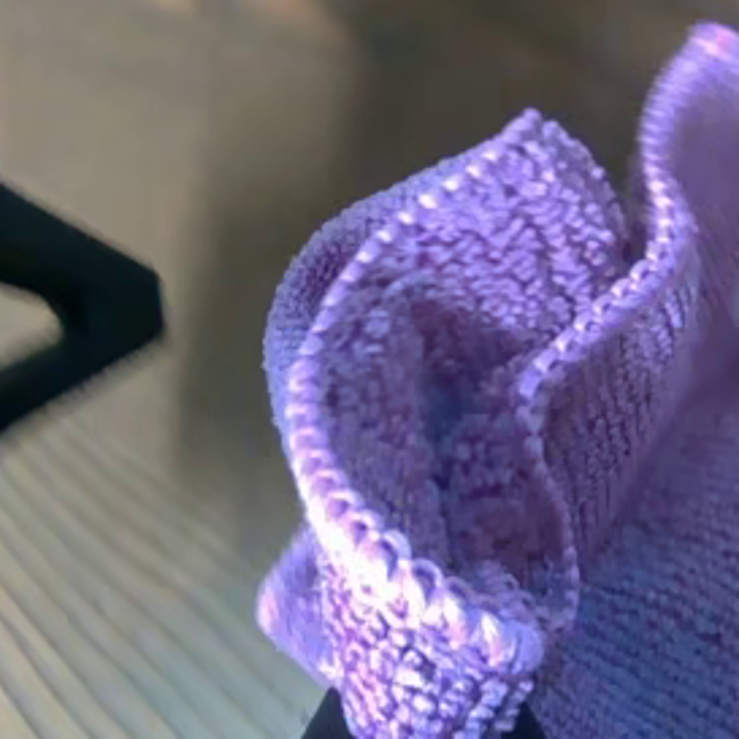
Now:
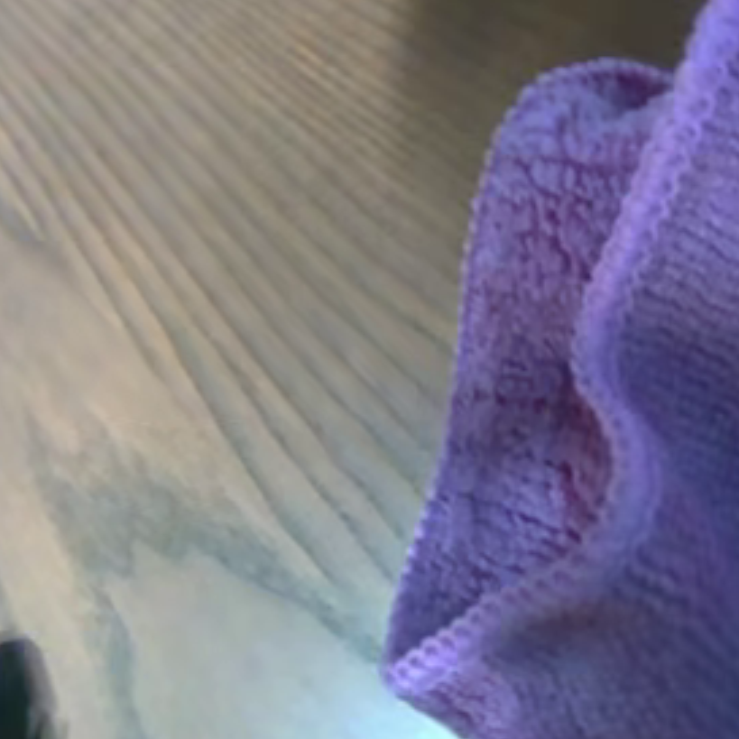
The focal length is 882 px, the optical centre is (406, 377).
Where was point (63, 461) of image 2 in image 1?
out of view
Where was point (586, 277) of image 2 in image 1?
moved
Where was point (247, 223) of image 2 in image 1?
[15, 496]
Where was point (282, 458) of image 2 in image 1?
[57, 710]
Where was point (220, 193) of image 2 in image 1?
out of view
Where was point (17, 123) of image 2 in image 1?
out of view
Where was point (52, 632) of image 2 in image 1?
out of view
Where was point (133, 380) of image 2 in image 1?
out of view
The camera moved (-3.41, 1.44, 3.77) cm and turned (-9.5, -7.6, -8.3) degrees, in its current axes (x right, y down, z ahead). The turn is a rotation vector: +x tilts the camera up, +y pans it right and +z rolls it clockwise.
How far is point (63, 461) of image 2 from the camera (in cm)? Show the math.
Match in image 1: out of view, so can't triangulate
Depth by eye: about 21.5 cm
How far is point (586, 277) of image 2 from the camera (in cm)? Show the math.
Match in image 1: it moved, so can't triangulate
Depth by eye: about 8.8 cm
